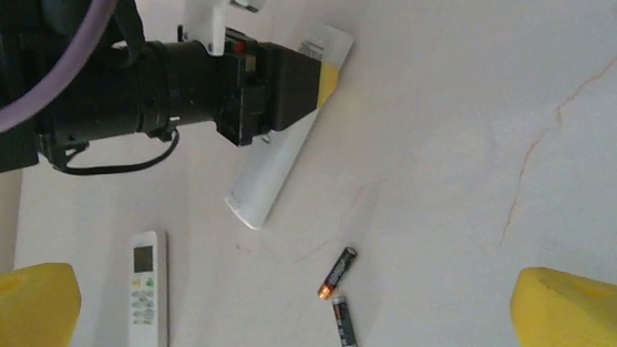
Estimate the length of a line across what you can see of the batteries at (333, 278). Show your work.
Real span ≈ 4.4 cm
Edge pixels: (322, 297), (352, 248)
Span in pixels = sqrt((352 - 322)^2 + (297 - 248)^2) = 57 px
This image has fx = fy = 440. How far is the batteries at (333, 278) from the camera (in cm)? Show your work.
Depth = focal length * real span / span in pixels = 440 * 4.4 / 57 = 34.0 cm
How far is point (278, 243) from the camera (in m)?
0.369
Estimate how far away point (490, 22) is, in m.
0.284
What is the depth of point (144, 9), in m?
0.598
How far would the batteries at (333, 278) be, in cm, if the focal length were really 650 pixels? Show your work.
Depth = focal length * real span / span in pixels = 650 * 4.4 / 57 = 50.2 cm
